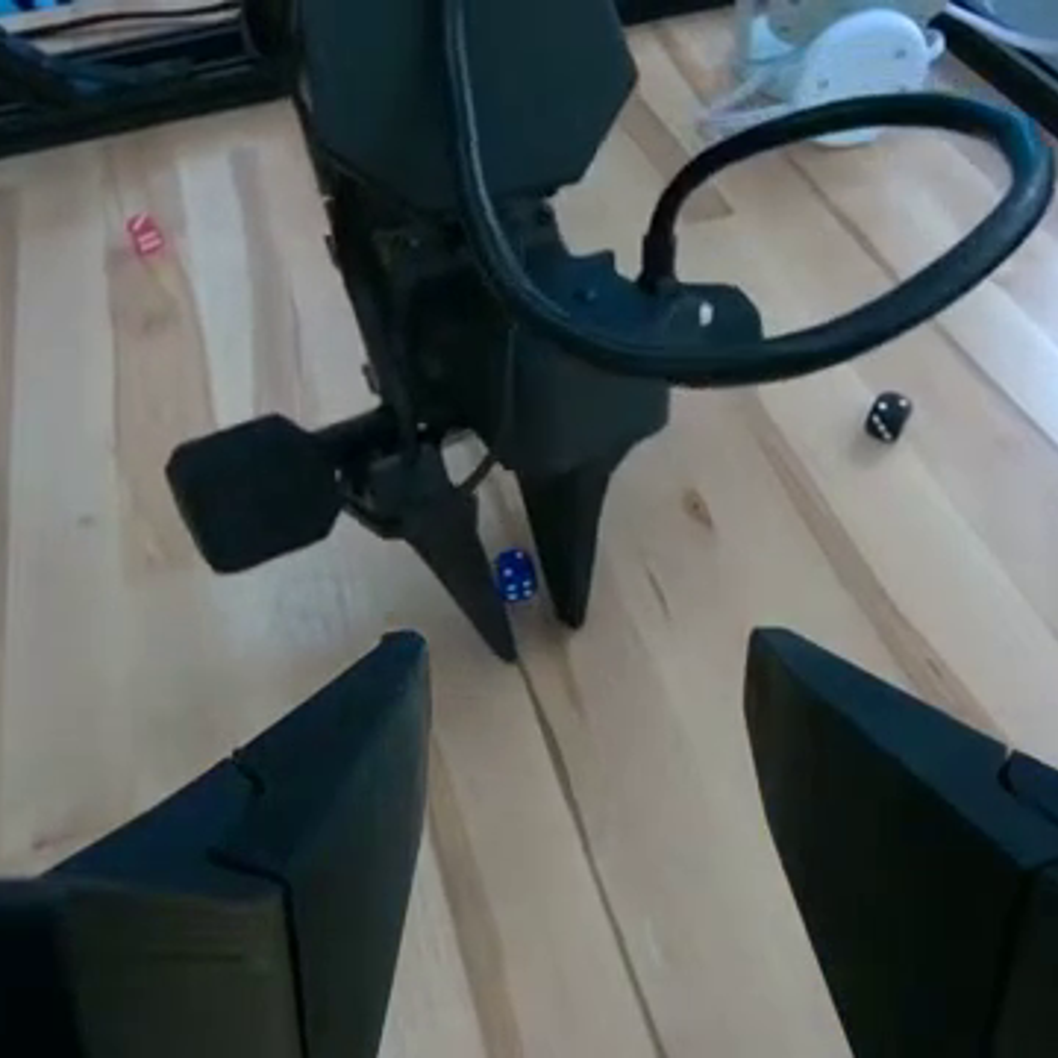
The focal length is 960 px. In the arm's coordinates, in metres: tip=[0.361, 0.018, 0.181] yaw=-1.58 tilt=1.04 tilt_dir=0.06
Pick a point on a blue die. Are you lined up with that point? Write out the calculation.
Blue die: pixel (518, 568)
Where the gripper would land if it went straight down: (636, 1038)
Offset right in the picture ≈ -0.030 m
Offset up in the picture ≈ 0.153 m
Picture right, in the arm's axes = (cos(yaw), sin(yaw)) = (cos(-1.58), sin(-1.58)) = (-0.009, -1.000)
Picture up, in the arm's axes = (-sin(yaw), cos(yaw)) = (1.000, -0.009)
Move = offset right × picture right + offset up × picture up = -0.030 × (-0.009, -1.000) + 0.153 × (1.000, -0.009) = (0.153, 0.029) m
New position = tip + move = (0.361, 0.018) + (0.153, 0.029) = (0.514, 0.047) m
Distance to move = √(0.153² + 0.029²) = 0.156 m
Lined up (within 0.02 m)? 0.156 ≥ 0.02, so no
